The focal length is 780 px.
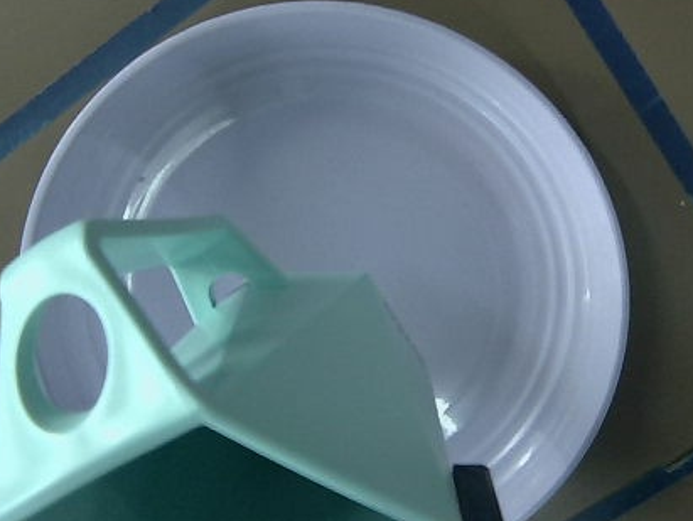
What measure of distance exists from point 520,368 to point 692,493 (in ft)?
0.286

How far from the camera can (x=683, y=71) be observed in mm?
256

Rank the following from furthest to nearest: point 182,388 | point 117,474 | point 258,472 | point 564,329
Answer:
point 564,329
point 258,472
point 117,474
point 182,388

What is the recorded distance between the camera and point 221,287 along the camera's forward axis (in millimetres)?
226

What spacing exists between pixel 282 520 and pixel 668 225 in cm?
16.6

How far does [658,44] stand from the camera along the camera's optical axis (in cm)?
25.5

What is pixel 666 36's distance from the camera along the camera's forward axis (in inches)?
10.00

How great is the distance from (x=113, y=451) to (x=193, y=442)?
3.05 inches

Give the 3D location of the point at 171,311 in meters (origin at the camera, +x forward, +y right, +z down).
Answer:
(0.281, -0.062, 0.018)

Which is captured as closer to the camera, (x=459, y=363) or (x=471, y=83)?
(x=471, y=83)

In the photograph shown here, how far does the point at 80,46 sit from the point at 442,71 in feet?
0.405

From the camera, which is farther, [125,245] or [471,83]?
[471,83]

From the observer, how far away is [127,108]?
253mm

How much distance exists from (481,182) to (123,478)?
0.150 meters

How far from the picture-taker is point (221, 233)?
21.3 cm

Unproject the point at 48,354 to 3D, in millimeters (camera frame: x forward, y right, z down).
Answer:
(270, -100, 32)

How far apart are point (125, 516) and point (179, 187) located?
0.131 meters

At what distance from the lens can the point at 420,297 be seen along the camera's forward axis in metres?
0.277

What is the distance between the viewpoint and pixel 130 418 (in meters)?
0.124

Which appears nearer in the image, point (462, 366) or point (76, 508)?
point (76, 508)

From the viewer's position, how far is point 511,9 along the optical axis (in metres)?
0.255

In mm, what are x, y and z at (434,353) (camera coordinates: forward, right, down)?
(281, 32, 33)

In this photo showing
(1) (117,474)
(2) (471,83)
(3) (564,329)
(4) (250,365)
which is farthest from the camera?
(3) (564,329)
